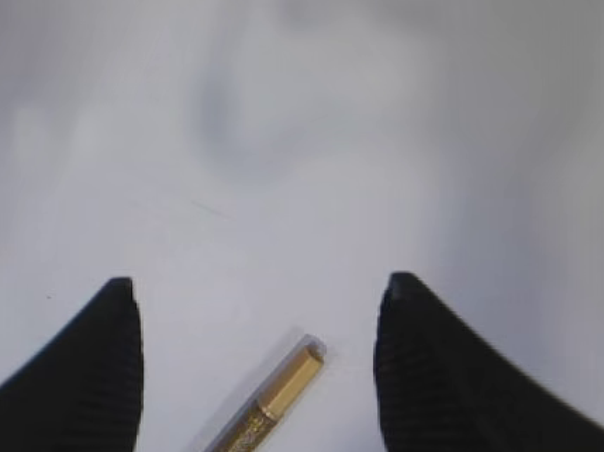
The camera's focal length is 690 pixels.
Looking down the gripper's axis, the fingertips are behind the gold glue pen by 12.5 centimeters.
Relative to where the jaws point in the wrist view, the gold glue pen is 16.4 centimeters down.
